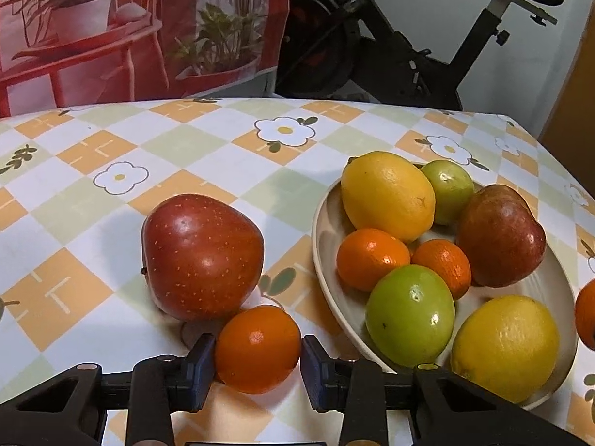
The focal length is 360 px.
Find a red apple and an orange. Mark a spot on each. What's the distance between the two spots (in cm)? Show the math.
Red apple: pixel (203, 252), depth ≈ 15.0 cm
Orange: pixel (259, 346), depth ≈ 13.7 cm
Difference in the image plane ≈ 4.3 cm
Depth difference = 15.0 − 13.7 = 1.3 cm
Total distance = √(difference in the image plane² + depth difference²) = √(4.3² + 1.3²) = 4.5 cm
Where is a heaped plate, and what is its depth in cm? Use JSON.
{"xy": [547, 284], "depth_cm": 20.1}
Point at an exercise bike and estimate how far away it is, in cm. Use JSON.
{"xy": [324, 53], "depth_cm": 111.4}
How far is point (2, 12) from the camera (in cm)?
41.8
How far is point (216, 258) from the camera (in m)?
0.152
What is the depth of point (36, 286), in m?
0.190
